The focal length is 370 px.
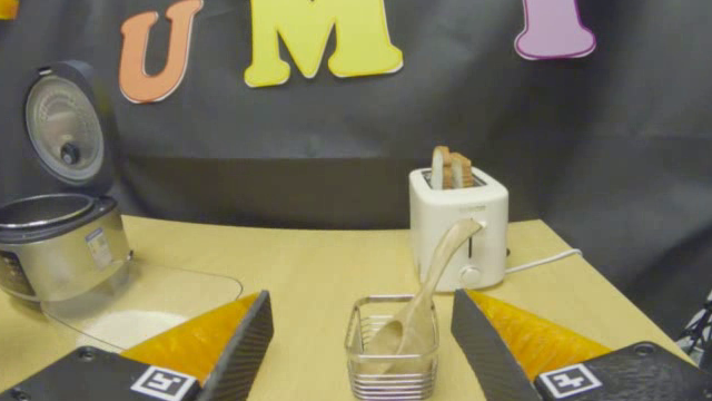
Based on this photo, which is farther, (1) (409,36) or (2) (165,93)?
(2) (165,93)

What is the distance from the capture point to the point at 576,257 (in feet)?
1.691

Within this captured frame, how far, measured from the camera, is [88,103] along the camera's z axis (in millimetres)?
447

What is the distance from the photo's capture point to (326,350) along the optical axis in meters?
0.379

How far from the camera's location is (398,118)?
0.662 m

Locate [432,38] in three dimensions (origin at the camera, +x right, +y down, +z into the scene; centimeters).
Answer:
(14.0, -33.0, 59.4)

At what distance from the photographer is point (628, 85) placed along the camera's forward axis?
0.506 metres

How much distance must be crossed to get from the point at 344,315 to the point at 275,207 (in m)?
0.419

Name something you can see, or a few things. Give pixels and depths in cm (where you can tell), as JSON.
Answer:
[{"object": "toaster", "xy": [432, 214], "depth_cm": 45.8}, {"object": "wooden spoon", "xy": [427, 287]}, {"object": "clear mat", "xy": [149, 299]}, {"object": "rice cooker", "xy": [51, 243], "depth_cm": 34.0}, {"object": "wire chopstick holder", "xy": [392, 368]}]

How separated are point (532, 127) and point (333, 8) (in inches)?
18.42

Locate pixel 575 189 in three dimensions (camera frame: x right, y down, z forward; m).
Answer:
(0.427, -0.014, 0.622)

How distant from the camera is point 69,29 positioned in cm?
86.9

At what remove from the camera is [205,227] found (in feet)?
2.725

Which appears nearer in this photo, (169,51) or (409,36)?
(409,36)

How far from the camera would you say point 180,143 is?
2.709 feet

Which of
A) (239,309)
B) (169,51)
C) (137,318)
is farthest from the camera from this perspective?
(169,51)

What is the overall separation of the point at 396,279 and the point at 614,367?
1.577 feet

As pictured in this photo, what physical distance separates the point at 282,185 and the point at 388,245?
0.275 m
